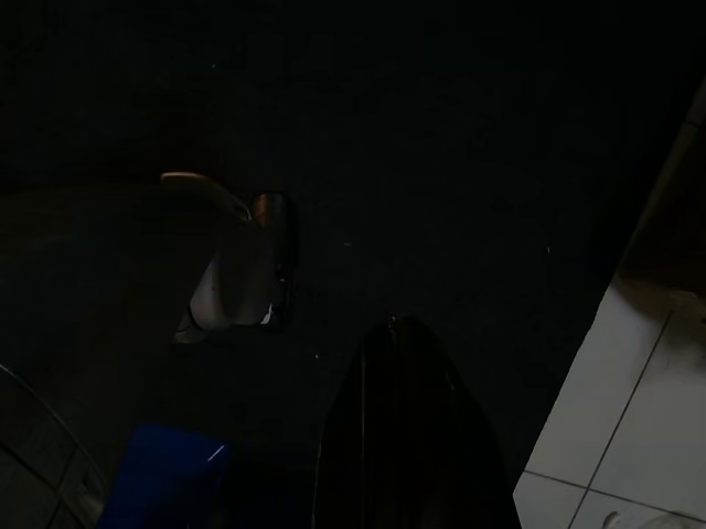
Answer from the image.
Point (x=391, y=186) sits 24.0 inches from the camera.
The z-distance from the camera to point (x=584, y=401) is 27.3 inches.
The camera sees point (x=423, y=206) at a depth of 24.2 inches.
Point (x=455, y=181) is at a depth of 23.9 inches.
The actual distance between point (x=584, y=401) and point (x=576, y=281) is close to 7.9 inches.
